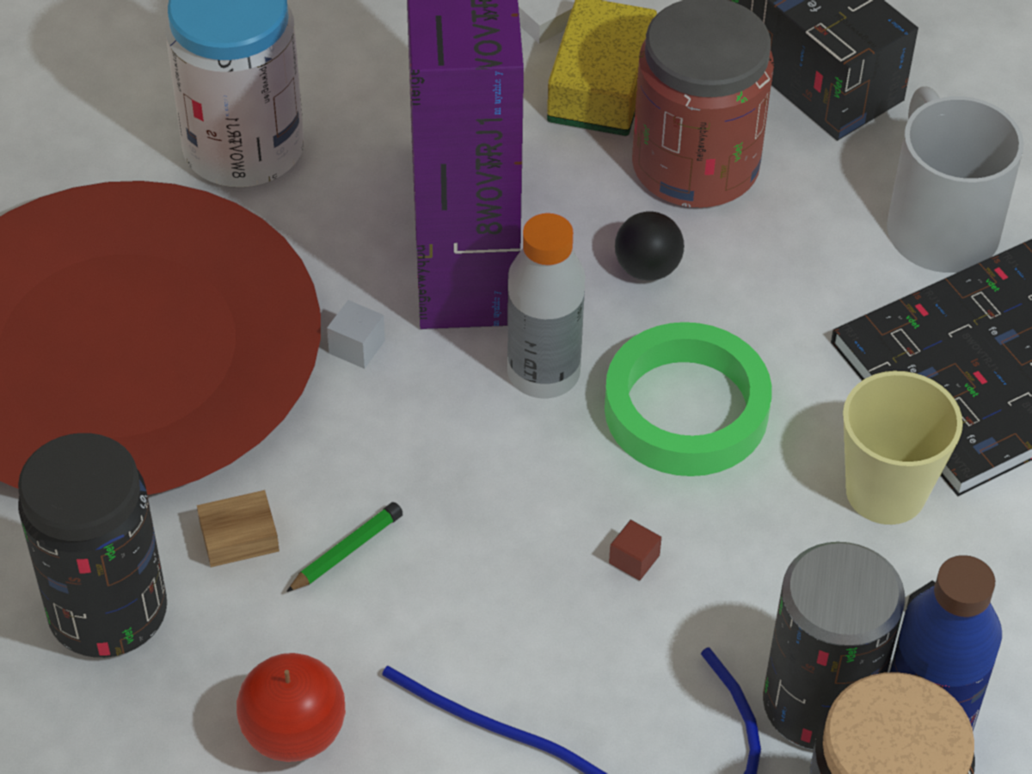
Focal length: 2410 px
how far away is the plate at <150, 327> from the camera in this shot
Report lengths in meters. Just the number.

1.55

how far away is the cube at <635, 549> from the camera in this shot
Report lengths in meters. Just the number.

1.43

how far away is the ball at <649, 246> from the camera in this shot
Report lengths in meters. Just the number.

1.55

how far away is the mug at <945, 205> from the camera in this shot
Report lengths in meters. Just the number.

1.54

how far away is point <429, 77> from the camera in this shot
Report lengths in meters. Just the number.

1.38

